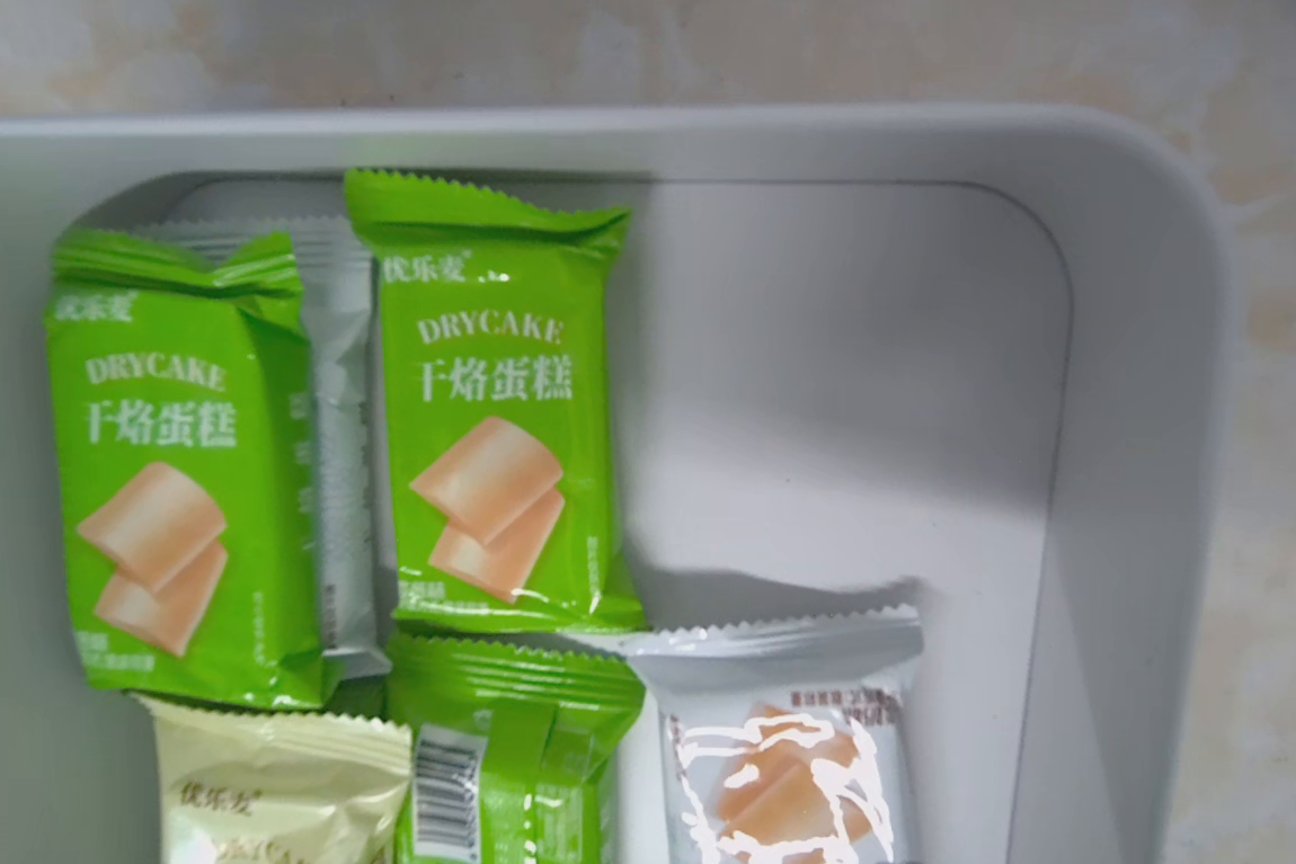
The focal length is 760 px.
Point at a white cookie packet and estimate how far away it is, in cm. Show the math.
Location: (779, 702)
Edge pixels: (671, 855), (912, 820)
Size in pixels = sqrt((912 - 671)^2 + (855 - 820)^2) = 244 px
Real size ≈ 4.6 cm
Depth = focal length * real size / size in pixels = 760 * 4.6 / 244 = 14.3 cm
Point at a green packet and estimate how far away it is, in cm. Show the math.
Location: (494, 270)
Edge pixels: (487, 191), (505, 632)
Size in pixels = sqrt((505 - 487)^2 + (632 - 191)^2) = 441 px
Real size ≈ 7.4 cm
Depth = focal length * real size / size in pixels = 760 * 7.4 / 441 = 12.8 cm
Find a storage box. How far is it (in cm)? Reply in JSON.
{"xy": [922, 308], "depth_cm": 13.8}
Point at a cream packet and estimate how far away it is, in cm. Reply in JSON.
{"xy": [283, 791], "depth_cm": 14.2}
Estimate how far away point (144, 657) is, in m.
0.139
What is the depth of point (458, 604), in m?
0.141
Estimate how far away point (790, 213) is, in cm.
13.9
